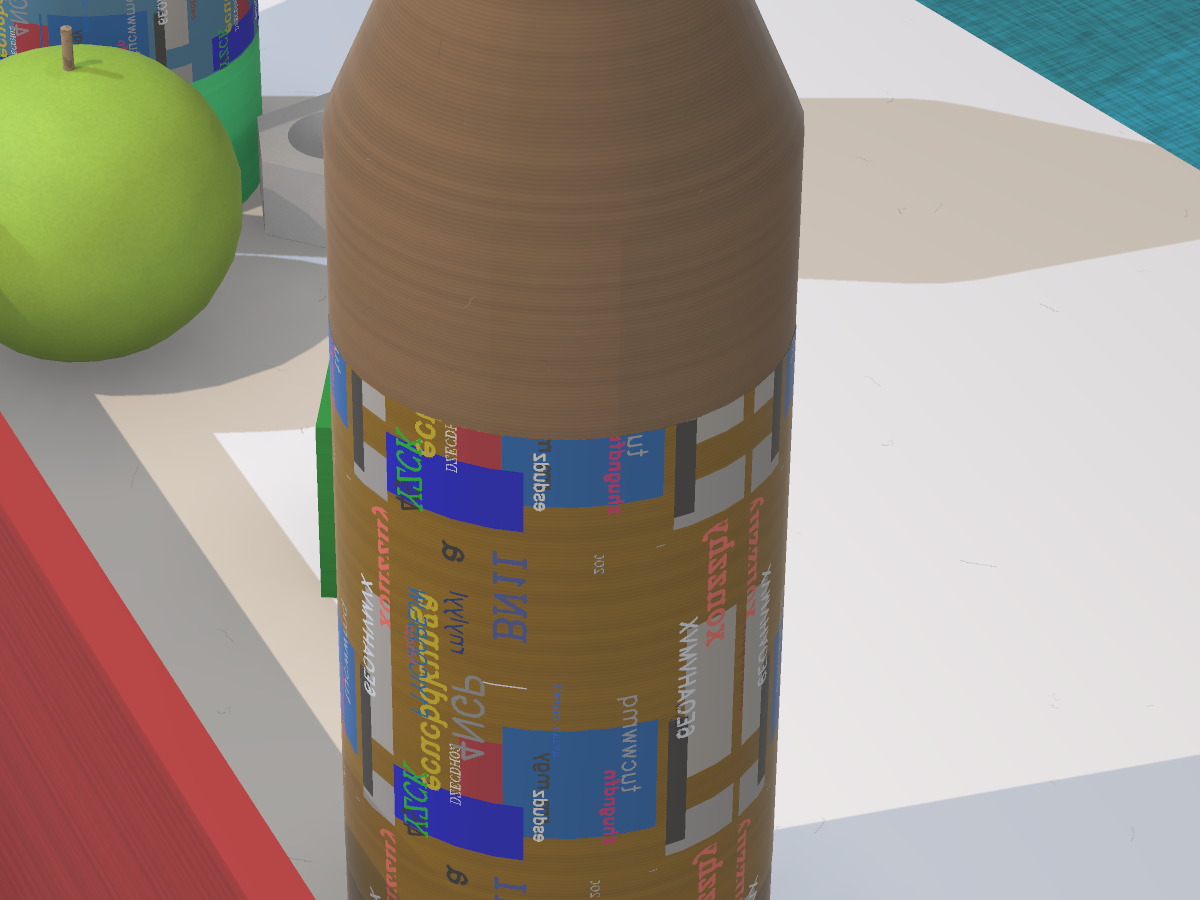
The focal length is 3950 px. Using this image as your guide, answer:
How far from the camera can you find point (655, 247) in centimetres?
59.4

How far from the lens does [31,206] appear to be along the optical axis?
86.3cm

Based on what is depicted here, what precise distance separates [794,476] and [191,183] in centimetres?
14.9

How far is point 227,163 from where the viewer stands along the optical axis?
88.9 cm

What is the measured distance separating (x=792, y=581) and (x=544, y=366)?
24.3 cm

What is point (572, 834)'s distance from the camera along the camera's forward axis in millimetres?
654

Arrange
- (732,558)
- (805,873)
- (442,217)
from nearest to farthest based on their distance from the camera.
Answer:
(442,217) → (732,558) → (805,873)

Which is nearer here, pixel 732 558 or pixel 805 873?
pixel 732 558

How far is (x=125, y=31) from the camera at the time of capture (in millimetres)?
920

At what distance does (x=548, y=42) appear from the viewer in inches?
23.04

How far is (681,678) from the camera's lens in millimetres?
643

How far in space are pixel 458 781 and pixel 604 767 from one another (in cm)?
2.5

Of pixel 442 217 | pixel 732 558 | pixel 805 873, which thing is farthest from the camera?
pixel 805 873

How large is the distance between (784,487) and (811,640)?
175 mm

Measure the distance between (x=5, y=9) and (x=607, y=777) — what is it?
343 mm

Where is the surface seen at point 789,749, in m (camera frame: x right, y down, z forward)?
(0.038, 0.060, 0.790)

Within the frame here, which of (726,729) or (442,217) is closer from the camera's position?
(442,217)

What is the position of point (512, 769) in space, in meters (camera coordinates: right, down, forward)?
(-0.014, 0.052, 0.647)

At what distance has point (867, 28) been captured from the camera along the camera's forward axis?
1.05 meters

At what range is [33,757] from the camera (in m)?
0.67

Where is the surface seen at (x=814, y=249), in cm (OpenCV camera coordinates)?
(5.2, -4.8, 95.3)
